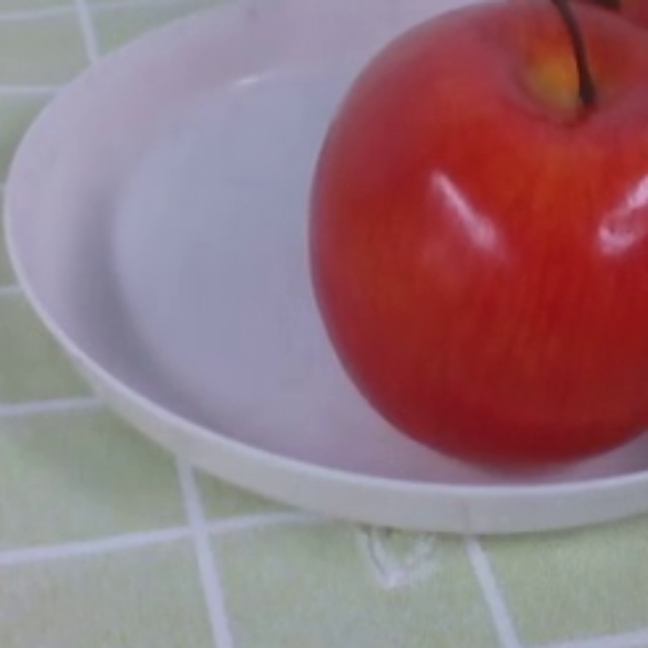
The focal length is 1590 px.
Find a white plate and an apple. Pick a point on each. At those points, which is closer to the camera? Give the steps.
White plate: at (157, 186), depth ~ 36.6 cm
Apple: at (540, 199), depth ~ 25.3 cm
Compare the depths: 25.3 < 36.6
Answer: apple
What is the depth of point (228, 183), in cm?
36.9
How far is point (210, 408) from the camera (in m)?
0.314
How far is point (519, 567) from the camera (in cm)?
28.6
